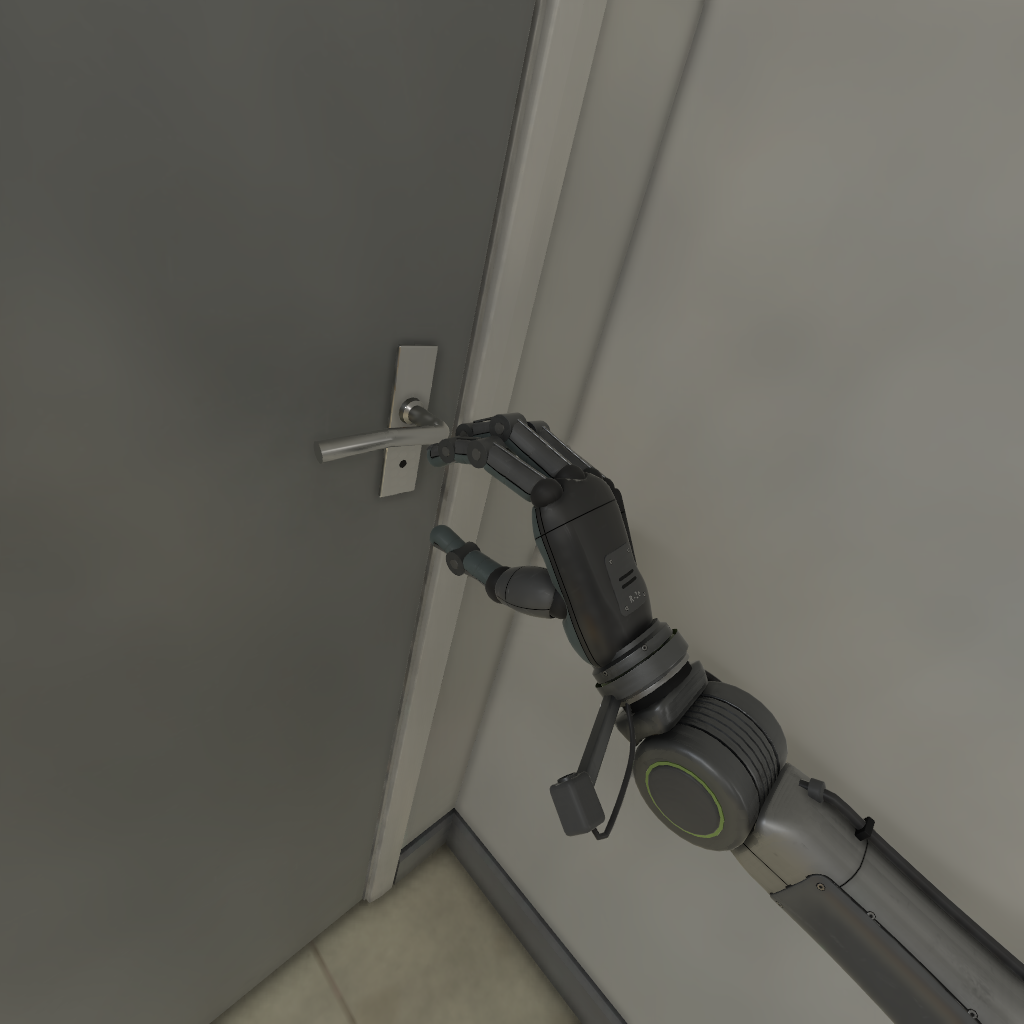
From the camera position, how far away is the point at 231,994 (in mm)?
829

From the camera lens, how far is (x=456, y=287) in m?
0.459

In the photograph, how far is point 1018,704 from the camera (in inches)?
17.40

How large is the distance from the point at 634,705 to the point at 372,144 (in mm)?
404

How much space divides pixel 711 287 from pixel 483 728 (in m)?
0.816

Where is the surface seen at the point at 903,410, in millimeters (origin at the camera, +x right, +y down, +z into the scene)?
(338, -87, 454)

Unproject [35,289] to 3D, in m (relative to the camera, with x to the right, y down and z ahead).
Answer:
(-0.248, -0.116, 0.274)

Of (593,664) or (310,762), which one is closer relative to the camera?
(593,664)

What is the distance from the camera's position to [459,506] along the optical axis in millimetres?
594

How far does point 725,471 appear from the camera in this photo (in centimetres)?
57.1

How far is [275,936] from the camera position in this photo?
2.744 feet

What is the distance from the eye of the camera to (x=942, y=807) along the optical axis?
0.496 meters

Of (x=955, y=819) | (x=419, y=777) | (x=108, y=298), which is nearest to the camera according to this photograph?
(x=108, y=298)

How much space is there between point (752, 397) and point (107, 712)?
646 mm

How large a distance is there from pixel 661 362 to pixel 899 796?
0.503 meters

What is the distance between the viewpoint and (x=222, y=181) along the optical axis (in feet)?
1.005

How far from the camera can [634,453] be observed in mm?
643

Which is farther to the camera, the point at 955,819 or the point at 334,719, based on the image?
the point at 334,719

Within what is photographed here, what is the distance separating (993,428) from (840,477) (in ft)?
0.368

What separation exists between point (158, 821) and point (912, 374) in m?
0.818

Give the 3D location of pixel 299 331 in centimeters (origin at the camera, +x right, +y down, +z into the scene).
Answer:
(-15.4, -13.1, 38.2)

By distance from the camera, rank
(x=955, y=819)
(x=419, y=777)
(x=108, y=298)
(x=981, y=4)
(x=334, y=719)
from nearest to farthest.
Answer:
(x=108, y=298) < (x=981, y=4) < (x=955, y=819) < (x=334, y=719) < (x=419, y=777)

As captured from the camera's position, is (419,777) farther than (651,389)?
Yes
